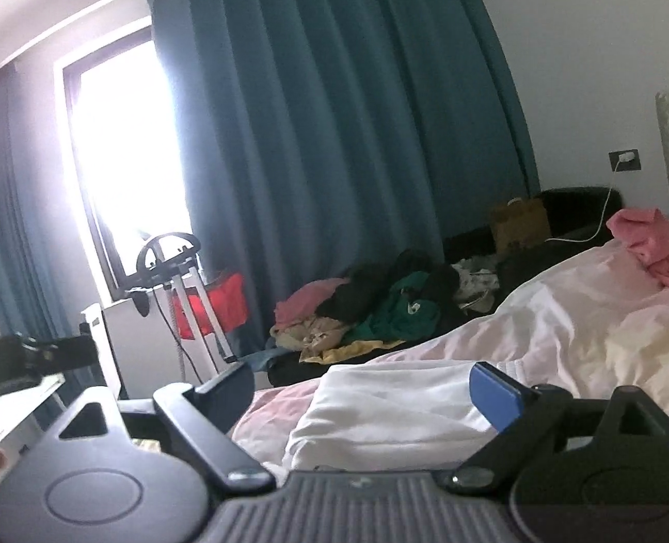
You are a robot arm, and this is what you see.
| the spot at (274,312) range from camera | 180.5 centimetres |
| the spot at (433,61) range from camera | 174.7 centimetres |
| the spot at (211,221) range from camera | 178.5 centimetres |
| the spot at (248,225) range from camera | 180.5 centimetres |
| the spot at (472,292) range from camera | 139.2 centimetres |
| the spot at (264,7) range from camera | 168.8 centimetres |
